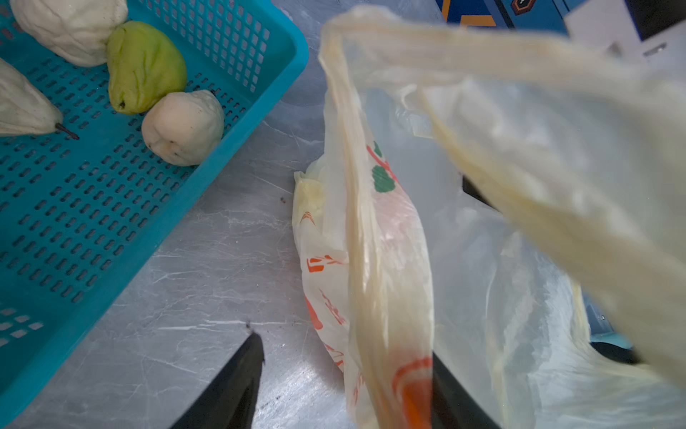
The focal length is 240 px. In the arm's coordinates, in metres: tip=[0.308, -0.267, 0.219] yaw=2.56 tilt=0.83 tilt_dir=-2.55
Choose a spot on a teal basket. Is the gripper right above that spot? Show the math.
Teal basket: pixel (93, 223)
Going straight down, the gripper lands at: (265, 306)
Gap right in the image ≈ -0.165 m
Gap up in the image ≈ 0.075 m
Image right, in the arm's axes = (cos(yaw), sin(yaw)) = (cos(2.56), sin(2.56)) = (-0.836, 0.549)
Image up, in the arm's axes = (-sin(yaw), cos(yaw)) = (-0.549, -0.836)
Move = gap right · image right + gap up · image up = -0.165 · (-0.836, 0.549) + 0.075 · (-0.549, -0.836) = (0.097, -0.153) m
Target = tip + move = (0.308, -0.267) + (0.097, -0.153) = (0.405, -0.420) m
Length of the move = √(0.097² + (-0.153)²) = 0.181 m
Lined up (within 0.02 m)? 0.181 ≥ 0.02, so no
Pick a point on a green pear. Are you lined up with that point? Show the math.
Green pear: pixel (144, 66)
Going straight down, the gripper lands at: (265, 306)
Gap right in the image ≈ -0.133 m
Gap up in the image ≈ 0.204 m
Image right, in the arm's axes = (cos(yaw), sin(yaw)) = (cos(2.56), sin(2.56)) = (-0.836, 0.549)
Image up, in the arm's axes = (-sin(yaw), cos(yaw)) = (-0.549, -0.836)
Move = gap right · image right + gap up · image up = -0.133 · (-0.836, 0.549) + 0.204 · (-0.549, -0.836) = (-0.001, -0.244) m
Target = tip + move = (0.308, -0.267) + (-0.001, -0.244) = (0.307, -0.511) m
Length of the move = √((-0.001)² + (-0.244)²) = 0.244 m
Lined up (within 0.02 m)? 0.244 ≥ 0.02, so no
